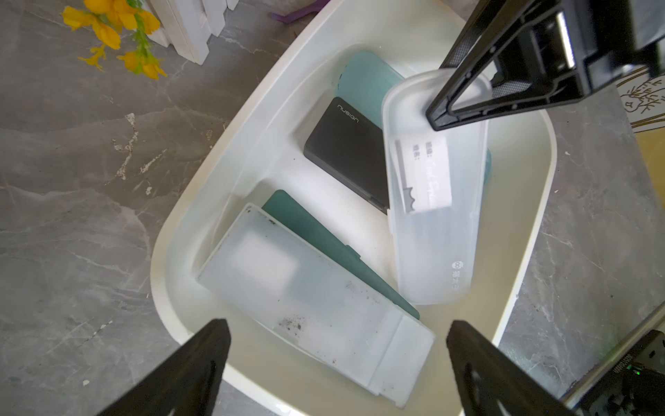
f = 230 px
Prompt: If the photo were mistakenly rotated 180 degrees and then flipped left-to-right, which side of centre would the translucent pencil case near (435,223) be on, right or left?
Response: right

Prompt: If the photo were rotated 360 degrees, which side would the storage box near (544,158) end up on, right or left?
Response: right

